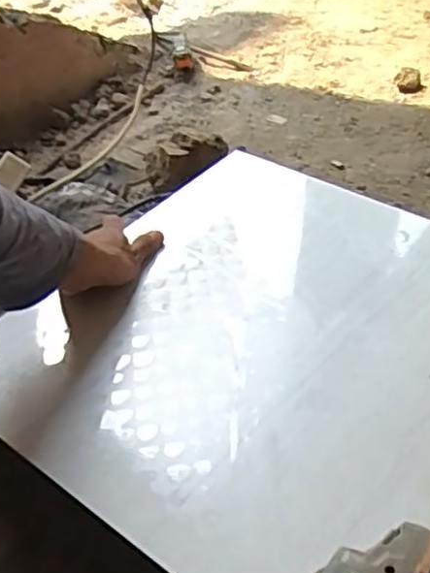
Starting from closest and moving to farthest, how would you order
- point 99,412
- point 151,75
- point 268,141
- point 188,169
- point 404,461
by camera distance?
point 404,461 → point 99,412 → point 188,169 → point 268,141 → point 151,75

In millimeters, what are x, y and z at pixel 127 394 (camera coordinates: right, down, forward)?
(-80, 98, 624)

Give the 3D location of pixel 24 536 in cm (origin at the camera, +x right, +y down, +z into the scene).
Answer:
(-16.5, 21.6, 60.2)

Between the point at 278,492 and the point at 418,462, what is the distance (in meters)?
0.120

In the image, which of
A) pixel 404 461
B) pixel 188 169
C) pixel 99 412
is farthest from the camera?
pixel 188 169

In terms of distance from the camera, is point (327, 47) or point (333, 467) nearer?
point (333, 467)

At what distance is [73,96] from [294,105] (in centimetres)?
46.0

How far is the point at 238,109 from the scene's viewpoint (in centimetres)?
130.8

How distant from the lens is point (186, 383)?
2.068 feet

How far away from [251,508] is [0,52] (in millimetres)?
980

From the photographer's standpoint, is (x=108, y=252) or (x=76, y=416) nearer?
(x=76, y=416)

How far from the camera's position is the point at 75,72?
1.356 metres

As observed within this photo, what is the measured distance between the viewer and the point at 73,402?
623 mm

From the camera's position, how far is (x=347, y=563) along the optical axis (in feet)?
1.373

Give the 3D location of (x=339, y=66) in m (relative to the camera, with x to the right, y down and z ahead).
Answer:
(0.276, -0.489, 1.440)

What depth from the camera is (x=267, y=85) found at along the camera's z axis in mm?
1380

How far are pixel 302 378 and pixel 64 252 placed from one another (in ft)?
0.814

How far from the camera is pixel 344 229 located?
2.624 ft

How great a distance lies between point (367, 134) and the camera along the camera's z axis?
113.8 centimetres

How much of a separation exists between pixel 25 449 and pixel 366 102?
938 mm

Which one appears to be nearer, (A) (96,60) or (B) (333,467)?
(B) (333,467)

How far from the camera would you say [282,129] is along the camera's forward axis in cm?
120.0

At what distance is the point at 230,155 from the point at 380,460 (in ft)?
1.724
